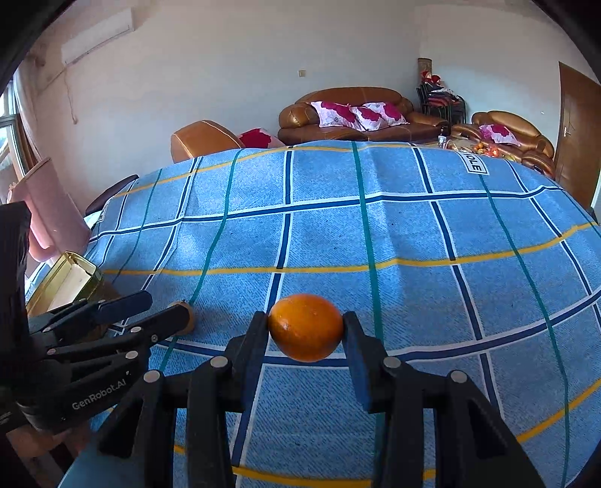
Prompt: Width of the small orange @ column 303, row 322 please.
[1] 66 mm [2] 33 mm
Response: 2

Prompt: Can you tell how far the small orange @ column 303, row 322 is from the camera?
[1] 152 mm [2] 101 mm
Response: 2

